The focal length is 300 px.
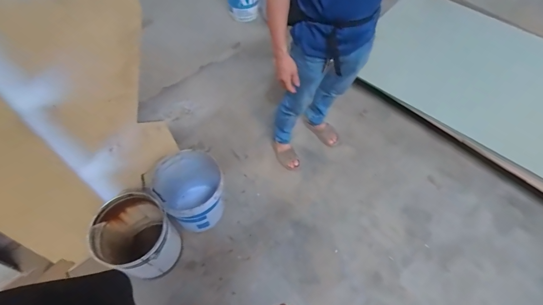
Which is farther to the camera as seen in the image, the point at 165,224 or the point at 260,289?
the point at 260,289

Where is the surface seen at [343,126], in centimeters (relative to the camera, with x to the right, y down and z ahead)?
(42.9, -15.6, 178.3)

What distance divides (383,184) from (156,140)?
1.224 m

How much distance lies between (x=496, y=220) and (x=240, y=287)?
132.1 centimetres

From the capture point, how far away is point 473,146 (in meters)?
1.828

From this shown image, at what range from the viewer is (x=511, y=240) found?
57.75 inches

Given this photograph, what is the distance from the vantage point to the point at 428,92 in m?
2.469

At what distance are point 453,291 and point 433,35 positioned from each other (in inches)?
71.95

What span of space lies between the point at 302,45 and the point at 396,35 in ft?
5.307

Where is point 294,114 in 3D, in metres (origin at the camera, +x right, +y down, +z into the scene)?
(0.111, -0.185, 1.454)

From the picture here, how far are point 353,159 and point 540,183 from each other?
121.1 cm

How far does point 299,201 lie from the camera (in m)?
1.614

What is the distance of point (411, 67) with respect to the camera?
2467 millimetres

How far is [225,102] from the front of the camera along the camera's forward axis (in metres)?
2.075

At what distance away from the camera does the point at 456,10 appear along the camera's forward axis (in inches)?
84.85

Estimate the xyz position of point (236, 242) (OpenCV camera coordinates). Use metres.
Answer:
(-0.173, 0.441, 1.479)

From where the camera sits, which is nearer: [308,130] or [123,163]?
[123,163]

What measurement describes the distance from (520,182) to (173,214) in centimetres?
196.8

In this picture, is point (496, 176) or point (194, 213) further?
point (496, 176)

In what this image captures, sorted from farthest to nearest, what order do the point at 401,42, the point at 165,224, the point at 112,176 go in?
the point at 401,42
the point at 112,176
the point at 165,224

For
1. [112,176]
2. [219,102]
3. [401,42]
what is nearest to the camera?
[112,176]

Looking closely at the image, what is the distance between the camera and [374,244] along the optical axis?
4.849ft

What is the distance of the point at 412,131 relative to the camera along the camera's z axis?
1.750 meters
